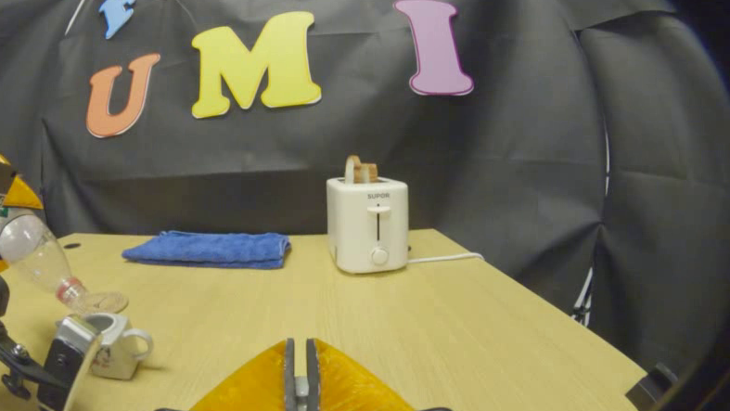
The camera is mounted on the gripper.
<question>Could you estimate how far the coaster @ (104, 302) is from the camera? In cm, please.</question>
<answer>30.5 cm.</answer>
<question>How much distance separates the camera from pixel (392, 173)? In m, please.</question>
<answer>About 0.744 m from the camera.</answer>
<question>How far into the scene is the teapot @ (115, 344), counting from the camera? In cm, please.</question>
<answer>16.5 cm or so.</answer>
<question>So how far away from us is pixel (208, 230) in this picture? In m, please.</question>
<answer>0.758 m, roughly.</answer>
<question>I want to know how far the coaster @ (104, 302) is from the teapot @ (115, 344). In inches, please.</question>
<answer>~8.8 in</answer>
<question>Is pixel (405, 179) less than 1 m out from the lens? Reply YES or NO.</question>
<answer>YES</answer>
